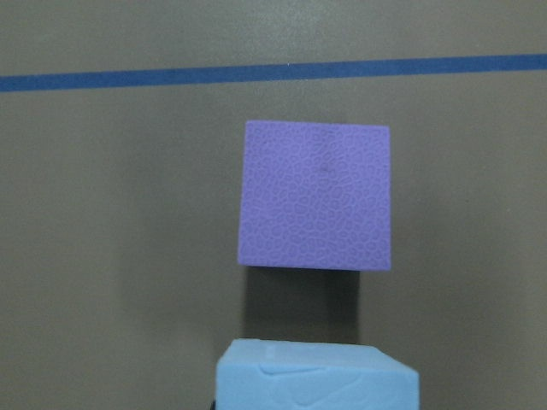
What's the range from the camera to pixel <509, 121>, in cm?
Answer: 22.8 cm.
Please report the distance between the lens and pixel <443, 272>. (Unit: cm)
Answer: 21.5 cm.
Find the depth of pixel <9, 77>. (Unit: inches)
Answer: 9.2 in.
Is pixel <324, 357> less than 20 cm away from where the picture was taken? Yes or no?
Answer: Yes.
